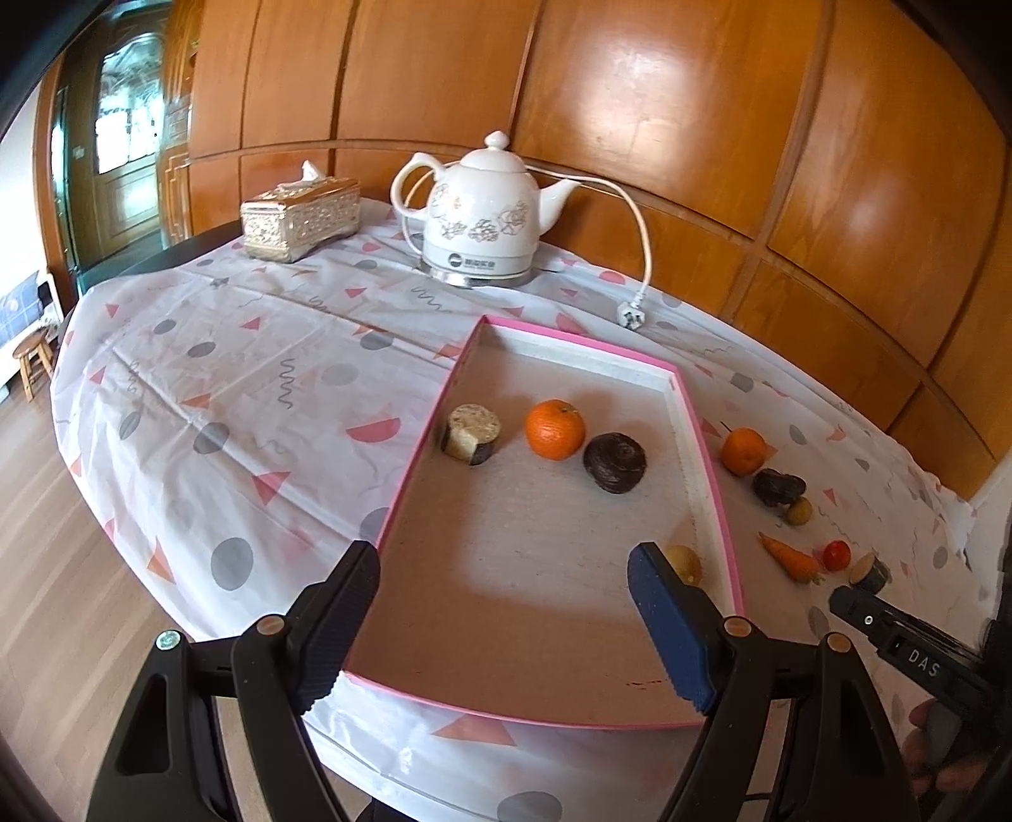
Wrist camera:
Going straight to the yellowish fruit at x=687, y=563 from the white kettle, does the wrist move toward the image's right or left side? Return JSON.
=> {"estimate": "right"}
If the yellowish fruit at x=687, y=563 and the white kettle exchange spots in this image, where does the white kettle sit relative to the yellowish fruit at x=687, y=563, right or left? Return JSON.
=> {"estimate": "right"}
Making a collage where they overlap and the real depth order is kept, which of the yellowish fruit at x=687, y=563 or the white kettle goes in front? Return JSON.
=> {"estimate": "the yellowish fruit"}
